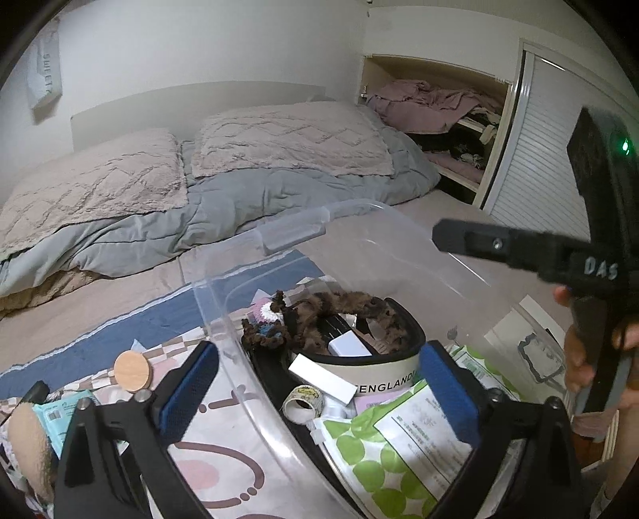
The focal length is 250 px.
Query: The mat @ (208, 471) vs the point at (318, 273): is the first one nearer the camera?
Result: Yes.
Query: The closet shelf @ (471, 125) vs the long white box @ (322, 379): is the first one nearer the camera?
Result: No.
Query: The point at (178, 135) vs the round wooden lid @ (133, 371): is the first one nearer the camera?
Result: No.
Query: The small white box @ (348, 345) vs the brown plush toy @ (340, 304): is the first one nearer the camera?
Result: Yes.
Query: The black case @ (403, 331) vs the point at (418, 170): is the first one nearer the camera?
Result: Yes.
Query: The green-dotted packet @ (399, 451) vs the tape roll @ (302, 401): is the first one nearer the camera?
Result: Yes.
